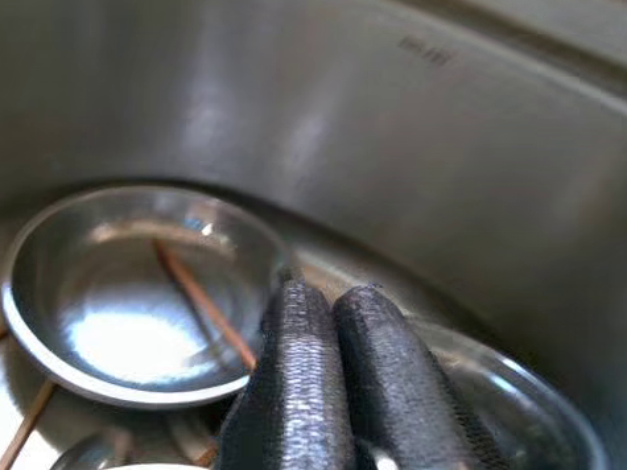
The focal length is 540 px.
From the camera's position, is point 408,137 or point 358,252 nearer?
point 408,137

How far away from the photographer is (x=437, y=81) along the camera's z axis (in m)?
0.329

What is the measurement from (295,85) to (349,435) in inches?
12.76

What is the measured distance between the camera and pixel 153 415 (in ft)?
0.973

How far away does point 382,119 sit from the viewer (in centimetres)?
35.3

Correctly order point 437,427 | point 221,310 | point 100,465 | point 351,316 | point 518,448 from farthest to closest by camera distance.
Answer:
1. point 221,310
2. point 518,448
3. point 100,465
4. point 351,316
5. point 437,427

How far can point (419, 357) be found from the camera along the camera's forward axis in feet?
0.236

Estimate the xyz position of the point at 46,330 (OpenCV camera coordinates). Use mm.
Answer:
(-158, 57, 306)

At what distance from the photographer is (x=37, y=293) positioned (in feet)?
1.052

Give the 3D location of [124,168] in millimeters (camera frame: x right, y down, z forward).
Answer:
(-138, -49, 385)

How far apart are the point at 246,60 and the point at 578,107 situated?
20.1 centimetres

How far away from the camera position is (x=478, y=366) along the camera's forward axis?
335mm

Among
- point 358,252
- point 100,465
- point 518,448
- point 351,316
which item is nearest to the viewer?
point 351,316

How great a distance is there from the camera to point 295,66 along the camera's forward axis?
35.4 centimetres

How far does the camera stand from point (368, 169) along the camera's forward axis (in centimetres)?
37.4

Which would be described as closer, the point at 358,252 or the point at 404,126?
the point at 404,126

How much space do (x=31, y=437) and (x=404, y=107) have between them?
289 mm

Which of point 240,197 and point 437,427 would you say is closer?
point 437,427

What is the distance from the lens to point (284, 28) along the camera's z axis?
34.2cm

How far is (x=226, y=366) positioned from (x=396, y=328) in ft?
0.843

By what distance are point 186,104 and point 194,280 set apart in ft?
0.399

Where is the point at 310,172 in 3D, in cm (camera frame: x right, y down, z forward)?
(-0.2, -4.5, 39.2)

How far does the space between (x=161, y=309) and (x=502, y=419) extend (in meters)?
0.219
